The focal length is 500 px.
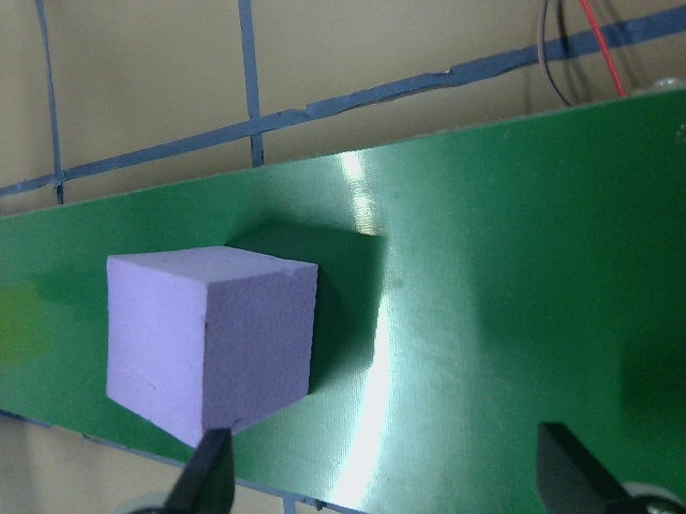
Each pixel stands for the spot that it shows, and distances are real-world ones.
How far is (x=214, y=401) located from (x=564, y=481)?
0.112 metres

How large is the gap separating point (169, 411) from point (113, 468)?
329 millimetres

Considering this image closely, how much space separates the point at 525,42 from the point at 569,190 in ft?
0.328

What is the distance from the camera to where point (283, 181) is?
216 mm

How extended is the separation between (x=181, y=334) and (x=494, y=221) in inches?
4.53

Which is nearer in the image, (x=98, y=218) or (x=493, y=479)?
(x=493, y=479)

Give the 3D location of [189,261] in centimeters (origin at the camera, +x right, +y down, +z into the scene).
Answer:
(-6.3, 0.2, 19.7)

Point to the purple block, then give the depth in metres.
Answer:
[210,338], 0.168 metres

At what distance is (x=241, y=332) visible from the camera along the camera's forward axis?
179mm

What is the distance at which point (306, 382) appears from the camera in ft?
0.697

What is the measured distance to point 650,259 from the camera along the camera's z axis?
146mm

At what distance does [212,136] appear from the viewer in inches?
13.18

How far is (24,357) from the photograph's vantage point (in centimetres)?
35.6

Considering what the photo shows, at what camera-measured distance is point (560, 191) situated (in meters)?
0.158

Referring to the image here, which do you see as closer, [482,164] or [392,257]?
[482,164]

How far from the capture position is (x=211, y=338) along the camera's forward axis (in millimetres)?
168

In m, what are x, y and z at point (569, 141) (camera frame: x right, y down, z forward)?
(0.069, -0.036, 0.154)

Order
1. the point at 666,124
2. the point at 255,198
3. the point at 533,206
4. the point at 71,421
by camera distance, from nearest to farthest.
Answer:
the point at 666,124, the point at 533,206, the point at 255,198, the point at 71,421
